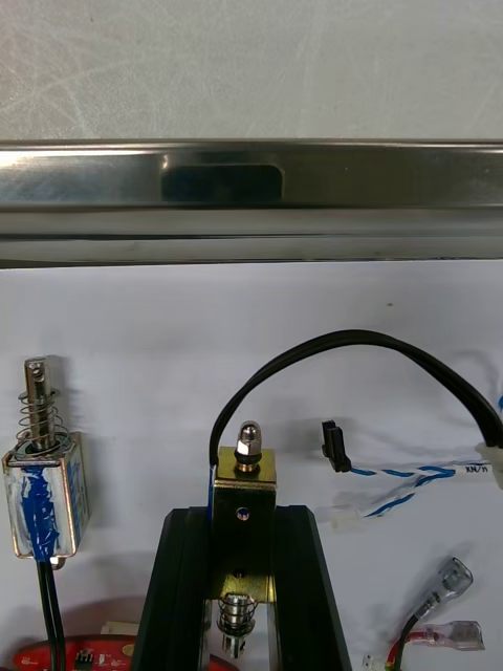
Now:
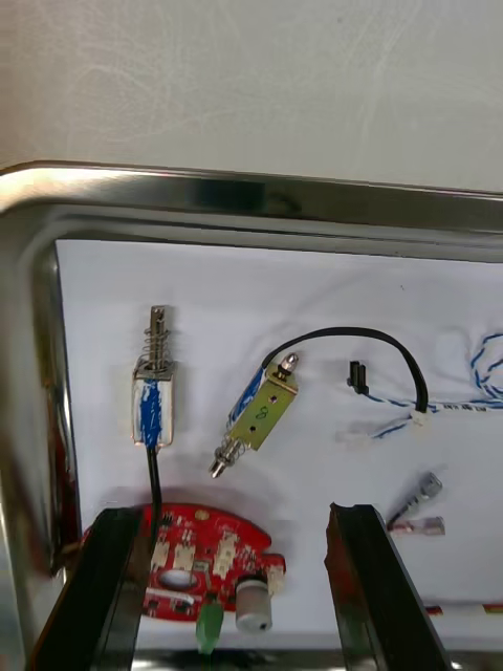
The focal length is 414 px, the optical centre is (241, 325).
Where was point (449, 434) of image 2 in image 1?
[476, 502]
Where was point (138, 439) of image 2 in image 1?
[26, 552]
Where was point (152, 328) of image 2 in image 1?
[30, 392]
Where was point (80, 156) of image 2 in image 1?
out of view
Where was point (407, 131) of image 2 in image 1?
[373, 79]
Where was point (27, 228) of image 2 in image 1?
out of view
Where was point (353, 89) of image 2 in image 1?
[288, 22]
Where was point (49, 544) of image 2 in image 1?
out of view
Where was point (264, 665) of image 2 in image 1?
out of view
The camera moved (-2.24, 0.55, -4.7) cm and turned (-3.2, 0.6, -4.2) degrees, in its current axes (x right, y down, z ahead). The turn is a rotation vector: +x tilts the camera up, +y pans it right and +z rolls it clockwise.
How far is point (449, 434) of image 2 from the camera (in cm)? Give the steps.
Same point in image 1: (476, 502)
Lens distortion: small
With the camera's turn undone = (476, 502) rotated by (3.2, -0.6, 4.2) degrees = (453, 490)
Disparity in y = 490 - 434 = 56 px
Pixels from centre = 490 - 325 = 165 px
Depth = (focal length * move down - pixels from centre * move ahead) / disparity = (414 * 0.55 - 165 * (-4.7)) / 56 = (227.7 - (-775.5)) / 56 = 1003.2 / 56 = 17.9 cm
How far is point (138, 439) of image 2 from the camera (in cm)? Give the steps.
Same point in image 1: (26, 552)
Lens distortion: small
With the camera's turn undone = (26, 552) rotated by (3.2, -0.6, 4.2) degrees = (12, 508)
Disparity in x = 12 - 138 = -126 px
Pixels from centre = 12 - 241 = -229 px
Depth = (focal length * move right - pixels from centre * move ahead) / disparity = (414 * (-2.24) - (-229) * (-4.7)) / (-126) = (-927.36 - 1076.3) / (-126) = -2003.66 / (-126) = 15.9 cm
